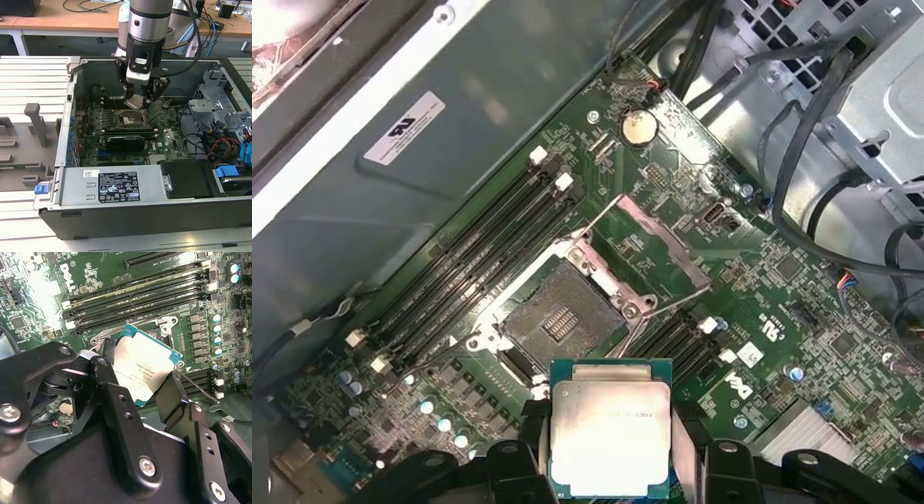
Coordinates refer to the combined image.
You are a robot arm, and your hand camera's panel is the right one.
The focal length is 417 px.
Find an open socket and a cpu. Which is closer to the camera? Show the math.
Open socket: at (563, 319), depth ≈ 25.0 cm
Cpu: at (609, 424), depth ≈ 14.4 cm
Comparison: 14.4 < 25.0
Answer: cpu
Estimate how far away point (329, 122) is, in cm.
10.1
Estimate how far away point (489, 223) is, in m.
0.250
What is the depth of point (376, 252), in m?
0.216
